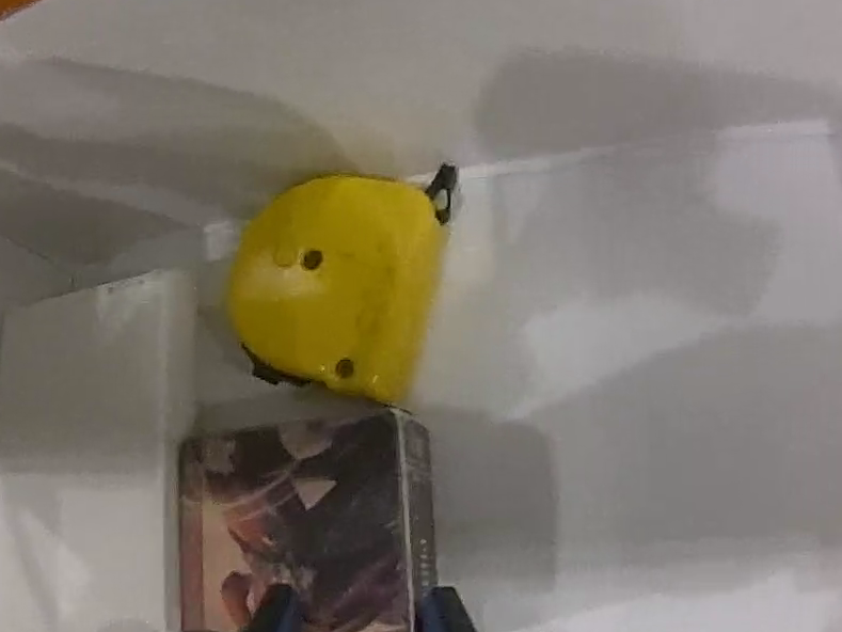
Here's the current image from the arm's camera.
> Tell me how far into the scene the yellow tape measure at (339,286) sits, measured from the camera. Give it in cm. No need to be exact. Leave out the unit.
19
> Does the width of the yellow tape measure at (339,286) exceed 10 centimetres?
No
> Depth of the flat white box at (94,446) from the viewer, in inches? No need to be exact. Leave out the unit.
8
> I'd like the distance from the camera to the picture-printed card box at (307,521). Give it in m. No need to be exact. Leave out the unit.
0.17
